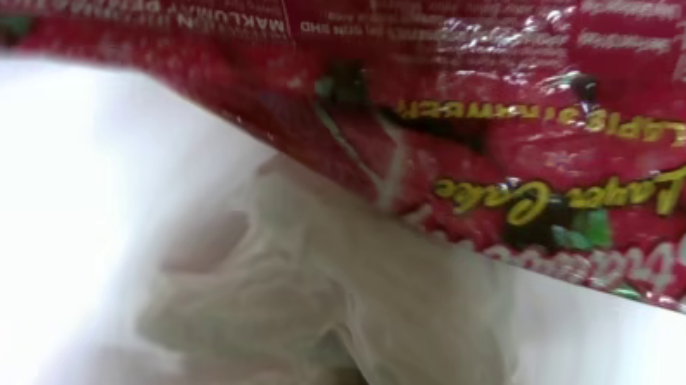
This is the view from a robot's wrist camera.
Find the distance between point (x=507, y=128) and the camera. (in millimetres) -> 78 millimetres.
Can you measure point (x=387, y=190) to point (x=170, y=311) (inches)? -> 2.0 inches.
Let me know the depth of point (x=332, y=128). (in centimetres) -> 8.4 centimetres.
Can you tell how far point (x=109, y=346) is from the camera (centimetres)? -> 11.6 centimetres.
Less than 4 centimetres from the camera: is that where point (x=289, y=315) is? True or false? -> False.
